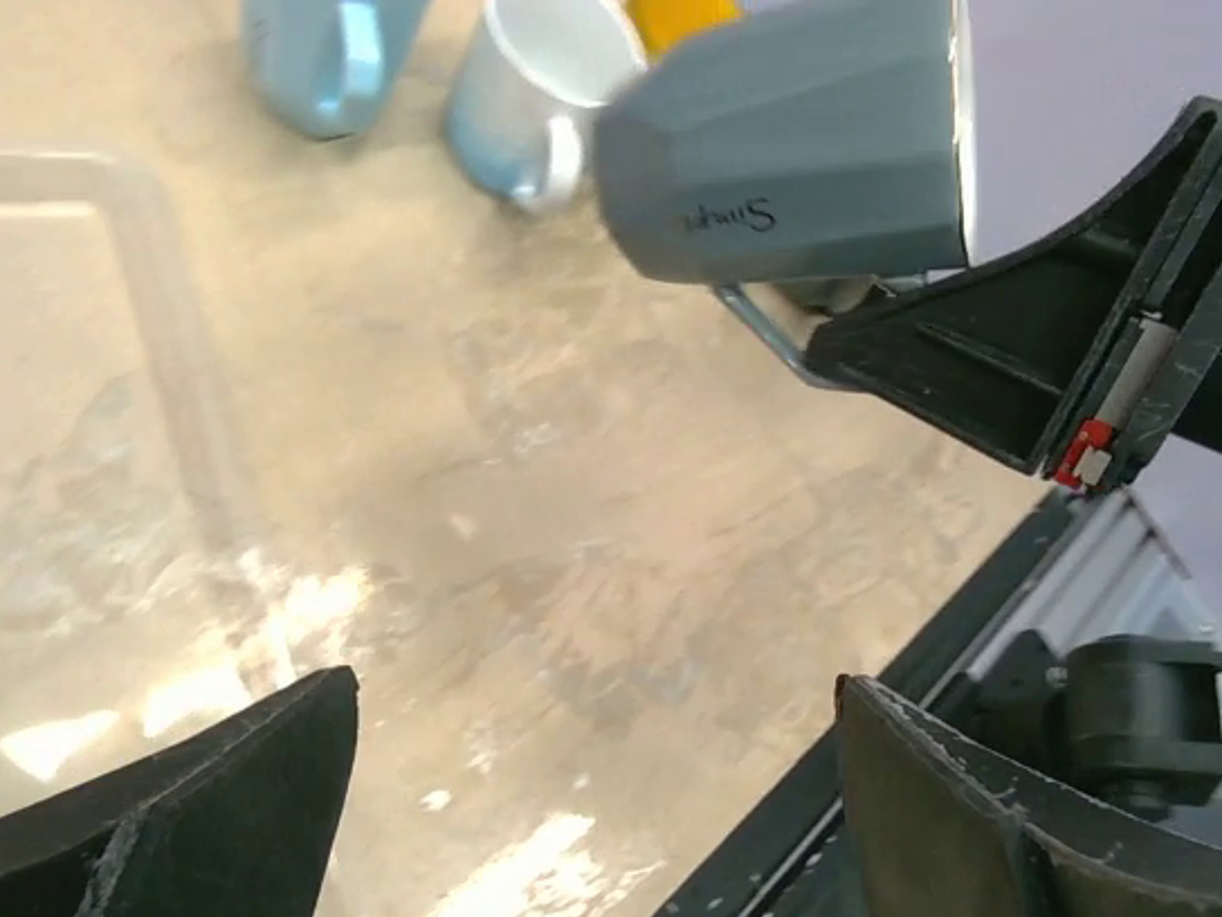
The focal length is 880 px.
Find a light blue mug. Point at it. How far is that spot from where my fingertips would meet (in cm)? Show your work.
Where the fingertips would meet: pixel (592, 691), depth ≈ 14.8 cm
Light blue mug: pixel (324, 57), depth ≈ 39.7 cm
Forward = object depth - fingertip depth = 39.7 - 14.8 = 24.9 cm
Right of the fingertips ≈ -13.7 cm
Down from the fingertips ≈ -24.9 cm
Distance = √(forward² + right² + down²) = √(24.9² + (-13.7)² + (-24.9)²) = 37.8 cm
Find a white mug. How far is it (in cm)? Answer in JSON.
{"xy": [499, 117], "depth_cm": 45.2}
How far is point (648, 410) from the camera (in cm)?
50.8
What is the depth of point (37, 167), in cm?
38.7
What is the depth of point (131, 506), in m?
0.364
